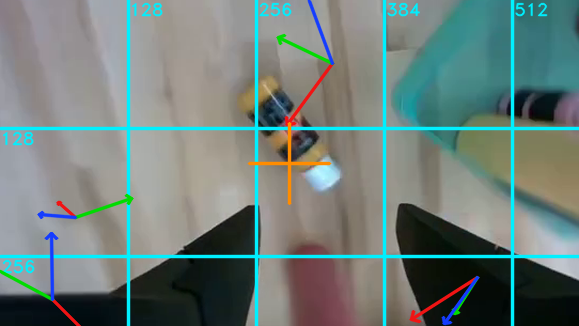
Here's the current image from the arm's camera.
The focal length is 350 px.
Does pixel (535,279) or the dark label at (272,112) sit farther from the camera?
The dark label at (272,112), it's more distant.
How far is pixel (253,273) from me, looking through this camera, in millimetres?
I'd say 94 mm.
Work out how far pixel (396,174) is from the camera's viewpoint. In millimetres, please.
Depth: 308 mm.
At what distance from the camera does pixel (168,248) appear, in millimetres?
312 mm.
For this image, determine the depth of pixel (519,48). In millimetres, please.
Estimated at 286 mm.
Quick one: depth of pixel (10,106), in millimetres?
Pixel (10,106) sits about 274 mm away.
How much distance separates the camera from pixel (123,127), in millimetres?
284 mm from the camera.
